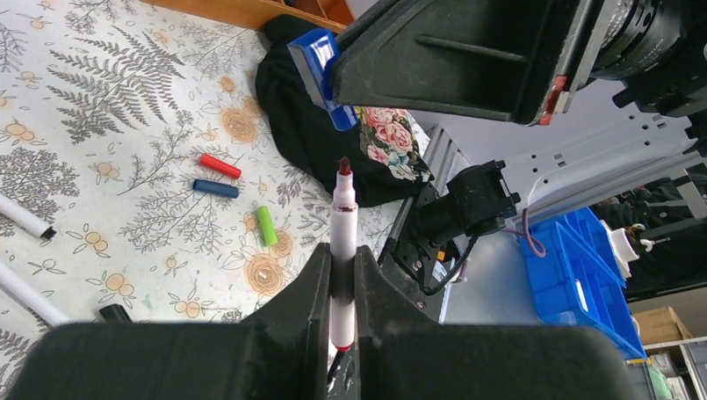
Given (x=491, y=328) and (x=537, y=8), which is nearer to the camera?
(x=491, y=328)

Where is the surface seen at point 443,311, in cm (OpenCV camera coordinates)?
(12.7, 15.7, 53.2)

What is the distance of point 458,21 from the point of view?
0.444 ft

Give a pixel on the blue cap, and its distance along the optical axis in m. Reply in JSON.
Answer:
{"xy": [321, 62], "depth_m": 0.118}

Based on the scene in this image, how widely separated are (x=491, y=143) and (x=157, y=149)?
671 millimetres

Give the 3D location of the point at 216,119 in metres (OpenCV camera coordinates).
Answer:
(-0.147, -0.087, 0.404)

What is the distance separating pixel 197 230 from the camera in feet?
1.094

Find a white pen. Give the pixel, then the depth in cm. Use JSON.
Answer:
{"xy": [342, 217], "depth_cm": 11.8}

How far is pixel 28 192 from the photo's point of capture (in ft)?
0.848

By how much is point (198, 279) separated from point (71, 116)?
167 mm

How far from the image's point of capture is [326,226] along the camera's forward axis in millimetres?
449

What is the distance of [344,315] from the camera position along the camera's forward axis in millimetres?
132

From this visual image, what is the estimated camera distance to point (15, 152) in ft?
0.865

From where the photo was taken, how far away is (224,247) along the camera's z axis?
346mm

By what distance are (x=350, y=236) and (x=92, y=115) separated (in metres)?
0.301

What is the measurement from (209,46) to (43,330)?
0.338 m

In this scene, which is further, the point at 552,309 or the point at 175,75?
the point at 552,309

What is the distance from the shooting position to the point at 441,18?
0.131 metres
